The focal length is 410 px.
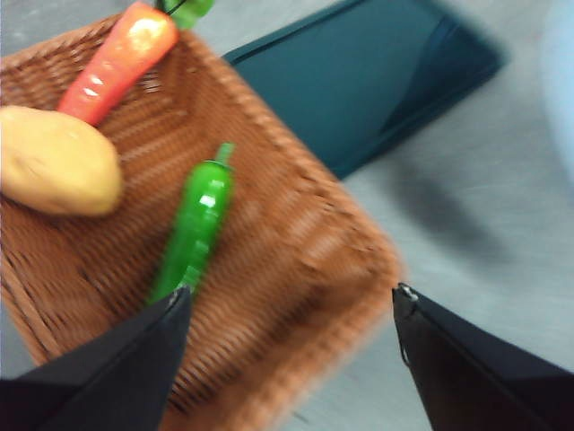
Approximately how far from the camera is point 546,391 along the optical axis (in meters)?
0.07

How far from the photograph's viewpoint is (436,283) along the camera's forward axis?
0.31 metres

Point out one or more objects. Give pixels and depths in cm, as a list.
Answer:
- wicker basket (296, 224): 29.6 cm
- round yellow fruit (55, 170): 26.0 cm
- carrot (117, 58): 30.7 cm
- glossy green pepper (193, 230): 27.3 cm

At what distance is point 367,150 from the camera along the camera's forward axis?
1.174 feet

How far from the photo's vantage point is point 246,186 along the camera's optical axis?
12.63 inches

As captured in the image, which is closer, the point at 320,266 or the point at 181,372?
the point at 181,372

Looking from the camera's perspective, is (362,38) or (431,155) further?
(362,38)

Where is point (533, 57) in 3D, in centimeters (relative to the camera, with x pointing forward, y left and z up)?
(44.2, -25.9, 17.1)

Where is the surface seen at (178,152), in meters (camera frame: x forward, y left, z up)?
(0.337, 0.095, 0.053)

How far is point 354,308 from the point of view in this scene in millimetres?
238

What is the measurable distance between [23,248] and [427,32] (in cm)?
41.9

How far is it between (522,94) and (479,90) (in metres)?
0.05

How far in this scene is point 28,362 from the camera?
0.883 ft

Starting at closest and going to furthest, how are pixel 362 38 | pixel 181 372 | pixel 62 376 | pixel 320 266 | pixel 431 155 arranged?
pixel 62 376
pixel 181 372
pixel 320 266
pixel 431 155
pixel 362 38

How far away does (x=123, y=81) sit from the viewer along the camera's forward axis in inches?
12.27

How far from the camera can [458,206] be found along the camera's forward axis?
1.132ft

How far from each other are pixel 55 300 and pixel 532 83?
1.530 feet

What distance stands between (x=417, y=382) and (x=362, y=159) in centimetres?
25.8
